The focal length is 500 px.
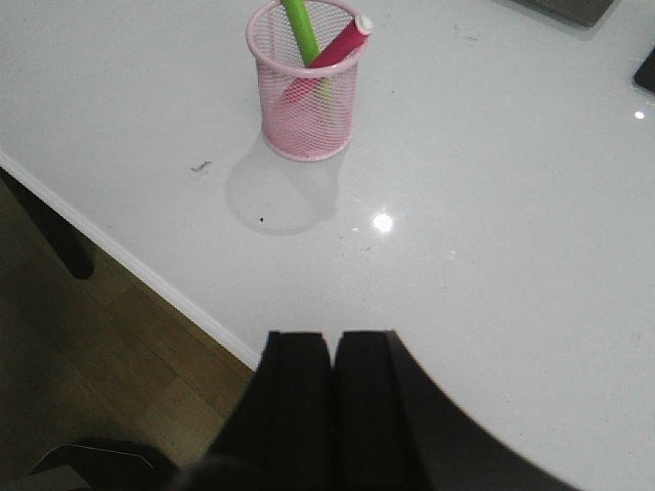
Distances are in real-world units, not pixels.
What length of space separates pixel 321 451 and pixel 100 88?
482mm

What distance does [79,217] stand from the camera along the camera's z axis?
404 mm

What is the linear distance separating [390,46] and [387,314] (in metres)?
0.295

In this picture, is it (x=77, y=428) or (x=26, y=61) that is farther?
(x=77, y=428)

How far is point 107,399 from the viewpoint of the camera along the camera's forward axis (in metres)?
1.108

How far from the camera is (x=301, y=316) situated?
0.365 m

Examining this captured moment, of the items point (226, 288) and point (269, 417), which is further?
point (226, 288)

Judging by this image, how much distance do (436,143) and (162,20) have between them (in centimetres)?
31.4

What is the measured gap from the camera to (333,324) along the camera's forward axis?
36.3 cm

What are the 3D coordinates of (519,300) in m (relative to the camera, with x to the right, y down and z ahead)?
(0.145, 0.050, 0.377)

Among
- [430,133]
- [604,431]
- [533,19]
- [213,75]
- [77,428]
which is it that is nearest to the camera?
[604,431]

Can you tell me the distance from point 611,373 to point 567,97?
0.882ft

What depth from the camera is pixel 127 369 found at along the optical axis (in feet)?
3.745

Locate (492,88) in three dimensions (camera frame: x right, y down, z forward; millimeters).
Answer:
(164, -141, 493)

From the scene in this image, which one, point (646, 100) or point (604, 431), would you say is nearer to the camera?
point (604, 431)

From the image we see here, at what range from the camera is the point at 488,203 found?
422 millimetres

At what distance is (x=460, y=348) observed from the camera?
0.357m

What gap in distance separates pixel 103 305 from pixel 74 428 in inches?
10.97

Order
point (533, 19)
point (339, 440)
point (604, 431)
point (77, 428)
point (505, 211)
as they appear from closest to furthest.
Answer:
point (339, 440), point (604, 431), point (505, 211), point (533, 19), point (77, 428)

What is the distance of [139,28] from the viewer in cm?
52.3

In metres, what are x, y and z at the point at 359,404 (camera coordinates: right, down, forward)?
(0.006, 0.031, 0.092)

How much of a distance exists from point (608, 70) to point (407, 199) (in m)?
0.270

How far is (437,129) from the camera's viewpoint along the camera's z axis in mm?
463
